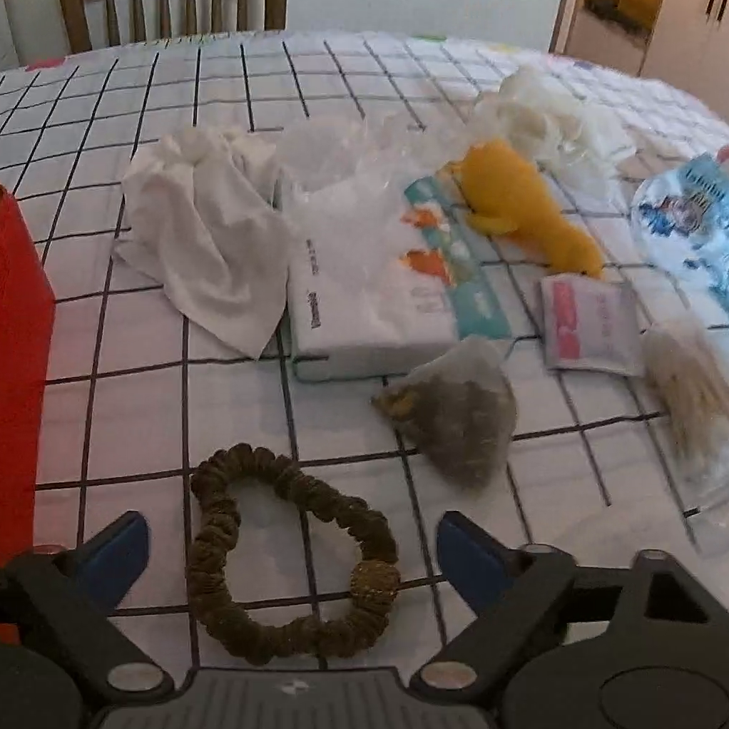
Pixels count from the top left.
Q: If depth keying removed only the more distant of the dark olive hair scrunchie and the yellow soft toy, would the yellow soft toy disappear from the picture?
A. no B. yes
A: B. yes
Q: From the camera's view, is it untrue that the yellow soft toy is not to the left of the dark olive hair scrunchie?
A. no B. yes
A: A. no
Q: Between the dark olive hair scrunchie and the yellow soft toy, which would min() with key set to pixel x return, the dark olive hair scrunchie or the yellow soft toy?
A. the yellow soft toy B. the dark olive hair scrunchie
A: B. the dark olive hair scrunchie
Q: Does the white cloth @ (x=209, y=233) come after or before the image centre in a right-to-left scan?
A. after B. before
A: A. after
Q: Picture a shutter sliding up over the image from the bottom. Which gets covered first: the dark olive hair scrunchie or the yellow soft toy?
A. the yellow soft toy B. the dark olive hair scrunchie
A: B. the dark olive hair scrunchie
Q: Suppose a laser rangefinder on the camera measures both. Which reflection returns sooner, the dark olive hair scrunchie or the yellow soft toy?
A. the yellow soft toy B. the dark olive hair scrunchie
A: B. the dark olive hair scrunchie
